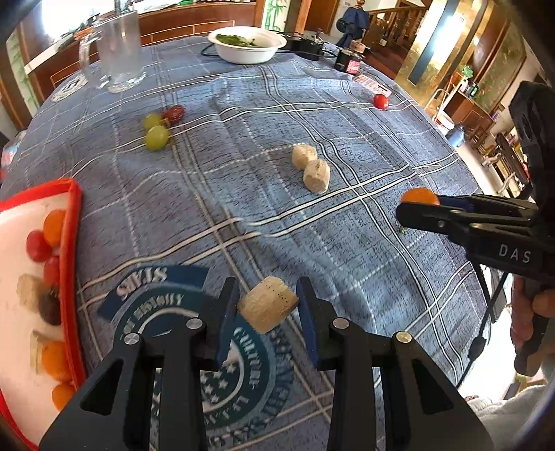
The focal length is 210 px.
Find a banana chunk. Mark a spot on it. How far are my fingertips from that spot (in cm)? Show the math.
Where the fingertips would meet: at (266, 283), depth ≈ 13.1 cm
Banana chunk: at (268, 308), depth ≈ 10.3 cm
Forward = object depth - fingertip depth = 10.3 - 13.1 = -2.8 cm
Right of the fingertips ≈ 0.1 cm
Down from the fingertips ≈ 0.6 cm
Straight-line distance = sqrt(forward^2 + right^2 + down^2) = sqrt((-2.8)^2 + 0.1^2 + 0.6^2) = 2.9 cm
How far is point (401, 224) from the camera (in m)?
0.13
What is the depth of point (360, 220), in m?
0.20
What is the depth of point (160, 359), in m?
0.06
